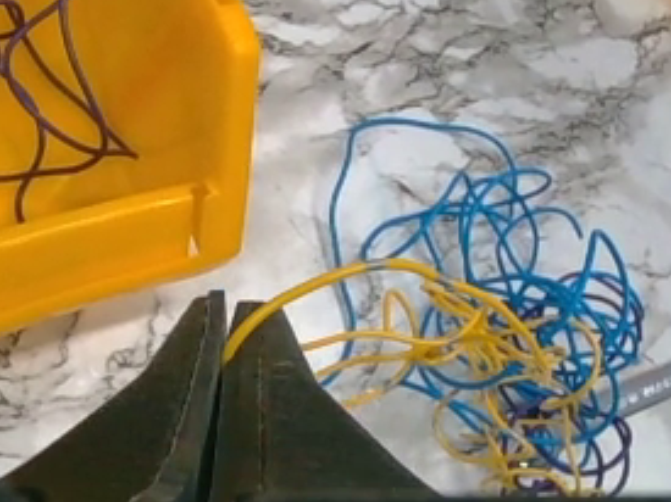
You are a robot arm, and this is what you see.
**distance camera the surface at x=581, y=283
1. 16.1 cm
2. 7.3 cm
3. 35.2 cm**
3.

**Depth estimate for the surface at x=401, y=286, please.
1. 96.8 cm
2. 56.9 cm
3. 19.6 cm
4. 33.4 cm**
4.

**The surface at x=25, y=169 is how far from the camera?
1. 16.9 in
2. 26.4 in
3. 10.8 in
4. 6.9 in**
3.

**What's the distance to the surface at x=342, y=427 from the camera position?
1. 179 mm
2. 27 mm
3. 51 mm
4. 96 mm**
4.

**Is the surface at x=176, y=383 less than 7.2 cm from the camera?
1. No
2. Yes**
1.

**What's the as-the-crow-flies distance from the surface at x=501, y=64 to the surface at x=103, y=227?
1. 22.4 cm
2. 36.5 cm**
1.

